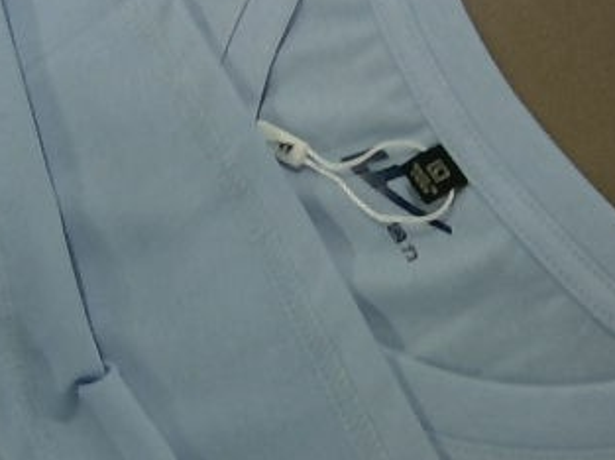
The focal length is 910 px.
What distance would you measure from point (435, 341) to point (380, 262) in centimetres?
2.6

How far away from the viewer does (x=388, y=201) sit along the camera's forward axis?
9.92 inches

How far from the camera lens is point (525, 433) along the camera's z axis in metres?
0.233

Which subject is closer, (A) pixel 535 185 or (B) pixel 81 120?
(A) pixel 535 185

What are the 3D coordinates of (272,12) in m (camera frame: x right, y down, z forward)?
(-0.011, -0.065, 0.271)

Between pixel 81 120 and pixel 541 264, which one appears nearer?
pixel 541 264

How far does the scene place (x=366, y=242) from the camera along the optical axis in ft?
0.825

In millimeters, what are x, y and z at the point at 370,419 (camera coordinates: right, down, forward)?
(17, 50, 242)

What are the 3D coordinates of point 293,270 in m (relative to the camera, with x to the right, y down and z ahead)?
(-0.004, 0.011, 0.255)

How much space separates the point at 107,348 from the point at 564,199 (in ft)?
0.443

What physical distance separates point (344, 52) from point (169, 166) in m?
0.062

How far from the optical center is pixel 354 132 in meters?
0.258

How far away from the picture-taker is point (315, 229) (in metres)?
0.255

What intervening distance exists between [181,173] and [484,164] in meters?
0.088

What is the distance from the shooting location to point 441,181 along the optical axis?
24.9 centimetres

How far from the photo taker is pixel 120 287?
26.6 centimetres

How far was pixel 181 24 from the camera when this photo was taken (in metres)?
0.278

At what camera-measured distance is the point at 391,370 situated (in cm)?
24.3

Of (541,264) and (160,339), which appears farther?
(160,339)

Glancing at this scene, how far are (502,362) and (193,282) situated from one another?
0.089 m
